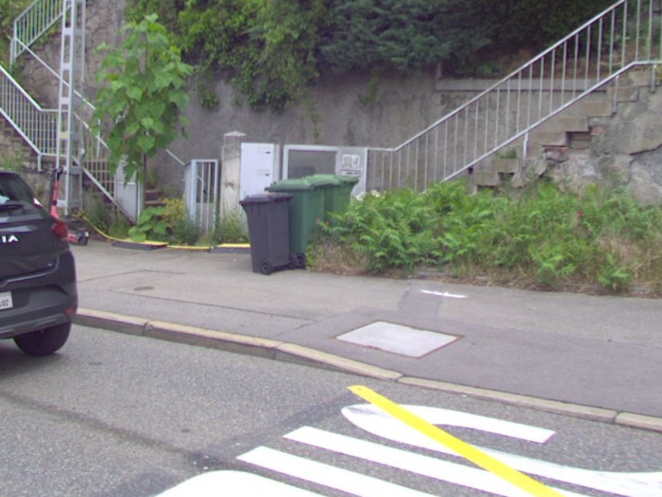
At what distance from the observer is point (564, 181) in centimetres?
965

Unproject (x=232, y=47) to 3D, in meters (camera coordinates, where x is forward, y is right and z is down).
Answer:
(13.74, -1.79, -3.54)

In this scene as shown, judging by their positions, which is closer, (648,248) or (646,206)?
(648,248)

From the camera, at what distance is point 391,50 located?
11.3m

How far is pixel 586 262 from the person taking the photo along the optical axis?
7970 millimetres

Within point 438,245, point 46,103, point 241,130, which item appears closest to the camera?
point 438,245

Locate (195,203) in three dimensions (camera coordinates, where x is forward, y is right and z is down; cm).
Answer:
(1241, -219, -71)

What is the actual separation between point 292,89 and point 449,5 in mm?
3552

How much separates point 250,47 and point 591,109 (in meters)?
6.48

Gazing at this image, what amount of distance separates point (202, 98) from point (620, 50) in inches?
281

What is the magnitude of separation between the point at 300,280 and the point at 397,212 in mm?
1370

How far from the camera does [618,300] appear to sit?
7.47 meters

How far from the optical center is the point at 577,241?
808 cm

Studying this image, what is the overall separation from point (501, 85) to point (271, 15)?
364 centimetres

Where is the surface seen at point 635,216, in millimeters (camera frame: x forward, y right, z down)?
(8144, 3040, -334)

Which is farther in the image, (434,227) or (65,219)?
(434,227)

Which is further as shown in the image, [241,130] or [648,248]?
[241,130]

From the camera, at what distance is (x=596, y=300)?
24.8 feet

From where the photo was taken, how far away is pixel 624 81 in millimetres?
10597

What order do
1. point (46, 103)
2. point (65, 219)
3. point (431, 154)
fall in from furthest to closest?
point (46, 103) → point (431, 154) → point (65, 219)

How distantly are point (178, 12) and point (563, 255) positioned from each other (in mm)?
9730

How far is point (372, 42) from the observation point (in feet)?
37.4

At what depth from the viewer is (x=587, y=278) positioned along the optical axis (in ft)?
26.1
